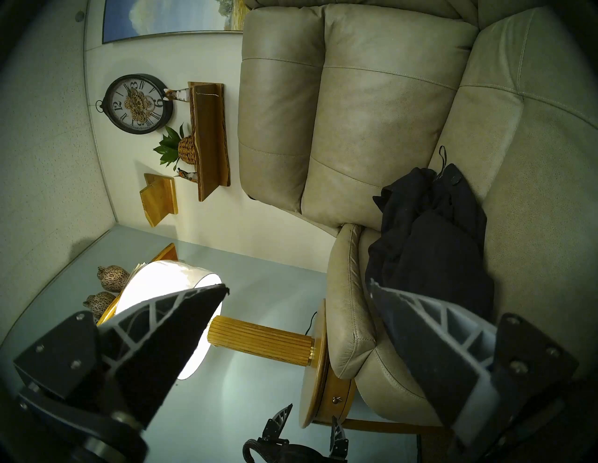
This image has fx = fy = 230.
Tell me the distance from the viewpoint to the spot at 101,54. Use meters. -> 1.077 m
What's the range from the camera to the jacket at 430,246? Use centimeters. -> 31.4 cm
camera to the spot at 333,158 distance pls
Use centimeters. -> 67.7 cm
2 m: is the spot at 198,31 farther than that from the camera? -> No
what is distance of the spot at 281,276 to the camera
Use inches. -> 67.4 in
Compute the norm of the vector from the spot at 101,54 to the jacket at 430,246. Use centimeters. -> 197.6 cm
